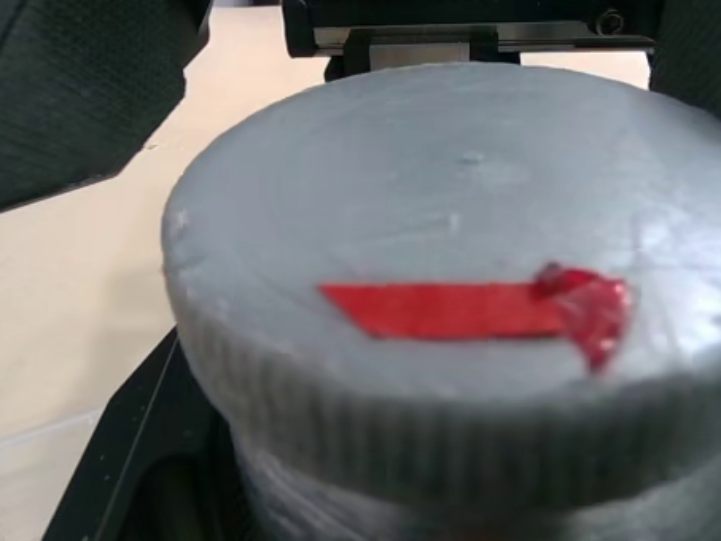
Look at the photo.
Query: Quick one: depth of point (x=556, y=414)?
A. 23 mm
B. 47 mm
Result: B. 47 mm
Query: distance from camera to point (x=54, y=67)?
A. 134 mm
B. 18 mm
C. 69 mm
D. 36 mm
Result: C. 69 mm
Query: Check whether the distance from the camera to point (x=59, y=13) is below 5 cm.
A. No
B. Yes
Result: A. No
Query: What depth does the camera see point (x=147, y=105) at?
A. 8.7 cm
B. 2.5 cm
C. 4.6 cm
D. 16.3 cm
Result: A. 8.7 cm
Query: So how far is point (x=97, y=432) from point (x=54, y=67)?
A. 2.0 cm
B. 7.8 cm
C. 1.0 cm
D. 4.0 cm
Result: D. 4.0 cm
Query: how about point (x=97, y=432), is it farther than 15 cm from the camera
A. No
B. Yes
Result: A. No
